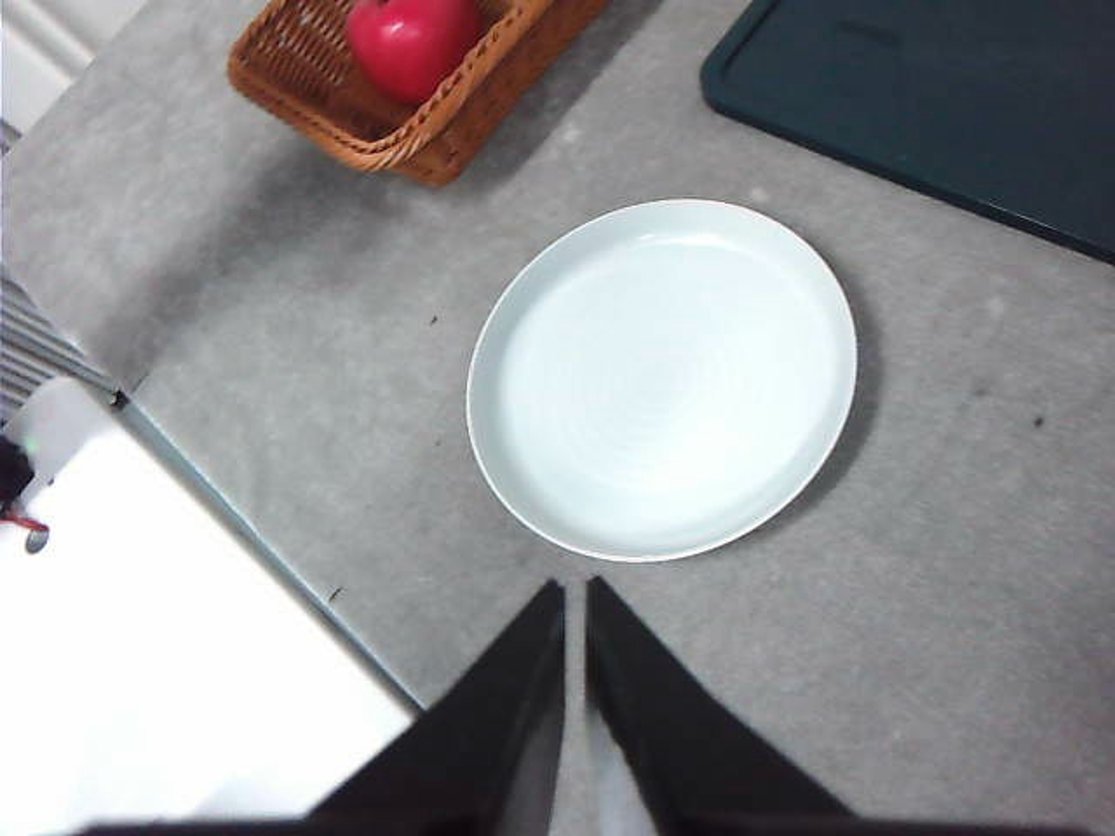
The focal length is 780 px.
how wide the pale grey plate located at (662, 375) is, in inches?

7.3 in

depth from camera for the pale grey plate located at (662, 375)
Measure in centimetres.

38.0 cm

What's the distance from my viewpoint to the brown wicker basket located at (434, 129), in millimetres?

420 mm

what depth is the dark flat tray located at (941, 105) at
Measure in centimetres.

38.3 cm

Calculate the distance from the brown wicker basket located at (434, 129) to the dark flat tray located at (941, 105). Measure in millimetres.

255 mm

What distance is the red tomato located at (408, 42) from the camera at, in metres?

0.456 m

